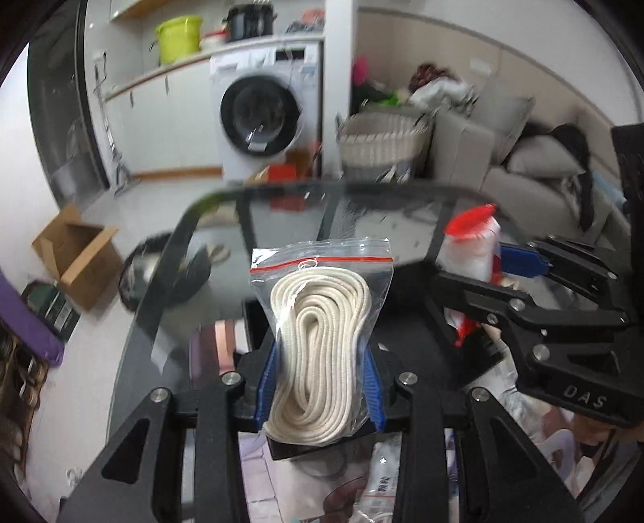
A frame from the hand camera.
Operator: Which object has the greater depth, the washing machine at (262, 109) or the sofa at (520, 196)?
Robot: the washing machine
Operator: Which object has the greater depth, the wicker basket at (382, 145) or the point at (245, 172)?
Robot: the point at (245, 172)
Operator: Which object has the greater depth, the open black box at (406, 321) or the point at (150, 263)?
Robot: the point at (150, 263)
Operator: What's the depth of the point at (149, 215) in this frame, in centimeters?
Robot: 120.0 centimeters
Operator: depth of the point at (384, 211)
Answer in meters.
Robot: 0.441 meters
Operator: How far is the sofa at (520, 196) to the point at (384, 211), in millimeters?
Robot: 1020 millimeters
